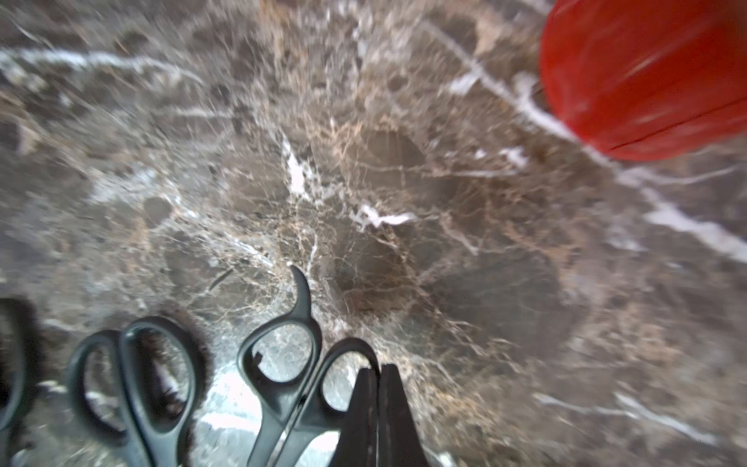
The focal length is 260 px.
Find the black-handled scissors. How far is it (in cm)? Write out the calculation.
Pixel: (149, 443)
Edge pixels: (67, 366), (195, 407)
Span in pixels = sqrt((195 - 67)**2 + (407 - 366)**2) = 134 px
Real span ~ 7.1 cm
Depth = focal length * real span / span in pixels = 260 * 7.1 / 134 = 13.8 cm
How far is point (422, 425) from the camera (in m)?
0.132
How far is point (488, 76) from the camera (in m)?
0.129
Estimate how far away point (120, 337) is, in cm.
13.3
